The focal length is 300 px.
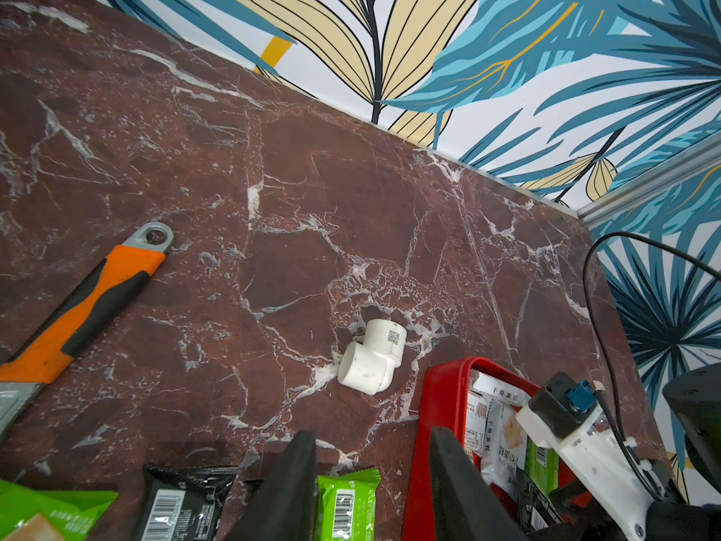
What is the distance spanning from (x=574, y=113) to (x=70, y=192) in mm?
602

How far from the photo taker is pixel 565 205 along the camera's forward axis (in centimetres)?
63.9

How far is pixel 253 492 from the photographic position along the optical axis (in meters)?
0.211

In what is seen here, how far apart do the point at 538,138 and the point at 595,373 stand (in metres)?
0.354

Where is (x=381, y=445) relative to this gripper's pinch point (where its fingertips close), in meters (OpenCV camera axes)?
(0.015, 0.092, 0.167)

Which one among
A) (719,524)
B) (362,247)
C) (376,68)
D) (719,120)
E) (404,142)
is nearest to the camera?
(719,524)

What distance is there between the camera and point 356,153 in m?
0.379

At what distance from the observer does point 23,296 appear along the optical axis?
0.647 feet

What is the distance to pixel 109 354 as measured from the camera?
8.07 inches

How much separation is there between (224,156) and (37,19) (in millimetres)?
172

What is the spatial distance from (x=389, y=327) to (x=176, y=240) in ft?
0.615

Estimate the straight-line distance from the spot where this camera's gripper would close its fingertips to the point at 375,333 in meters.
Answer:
0.168

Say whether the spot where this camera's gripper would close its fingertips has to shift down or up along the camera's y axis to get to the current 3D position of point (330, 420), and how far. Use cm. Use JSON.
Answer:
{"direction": "down", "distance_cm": 6.5}

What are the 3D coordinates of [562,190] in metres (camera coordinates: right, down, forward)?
(0.405, -0.150, 0.592)

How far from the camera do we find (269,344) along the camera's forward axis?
250 millimetres

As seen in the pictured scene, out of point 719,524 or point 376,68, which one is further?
point 376,68

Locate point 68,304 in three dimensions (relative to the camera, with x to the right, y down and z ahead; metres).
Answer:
(-0.181, 0.019, 0.195)

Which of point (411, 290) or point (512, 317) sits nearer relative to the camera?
point (411, 290)

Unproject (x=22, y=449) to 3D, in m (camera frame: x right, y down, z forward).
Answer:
(-0.186, 0.092, 0.174)

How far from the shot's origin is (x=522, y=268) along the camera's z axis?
45.3 centimetres

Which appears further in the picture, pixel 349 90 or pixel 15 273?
pixel 349 90

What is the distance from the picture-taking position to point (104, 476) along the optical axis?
0.604ft

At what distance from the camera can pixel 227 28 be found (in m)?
0.334

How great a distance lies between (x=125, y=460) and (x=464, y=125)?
1.671ft

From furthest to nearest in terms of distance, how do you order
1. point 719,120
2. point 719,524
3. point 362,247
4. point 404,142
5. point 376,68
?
point 719,120
point 404,142
point 376,68
point 362,247
point 719,524

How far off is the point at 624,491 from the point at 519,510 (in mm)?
101

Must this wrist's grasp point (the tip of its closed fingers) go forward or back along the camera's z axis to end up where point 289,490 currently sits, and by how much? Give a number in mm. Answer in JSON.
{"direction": "back", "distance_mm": 26}
